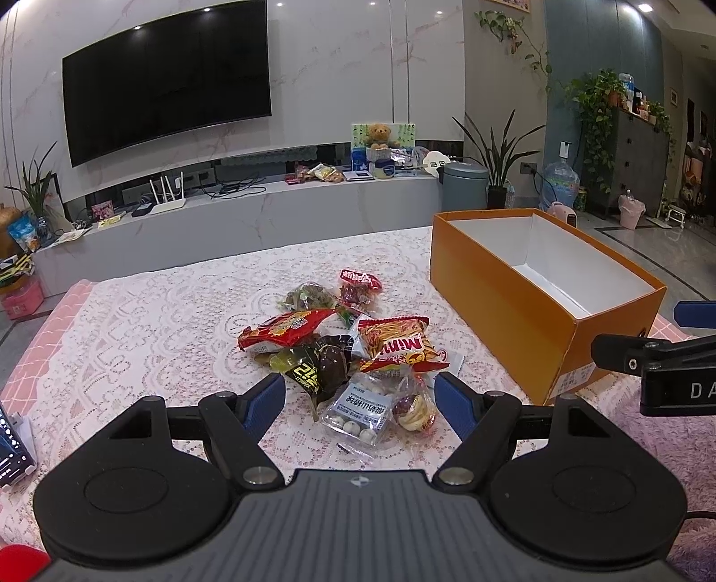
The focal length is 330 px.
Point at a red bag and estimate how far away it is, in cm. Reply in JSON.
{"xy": [286, 329], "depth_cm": 35.0}
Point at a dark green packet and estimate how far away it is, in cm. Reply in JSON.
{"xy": [313, 369], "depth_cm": 29.9}
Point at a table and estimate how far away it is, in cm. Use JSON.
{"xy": [148, 331], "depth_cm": 43.8}
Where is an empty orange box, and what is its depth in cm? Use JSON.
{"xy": [505, 300], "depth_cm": 33.9}
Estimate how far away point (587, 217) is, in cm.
211.2
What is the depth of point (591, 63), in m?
1.634
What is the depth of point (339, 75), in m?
1.504
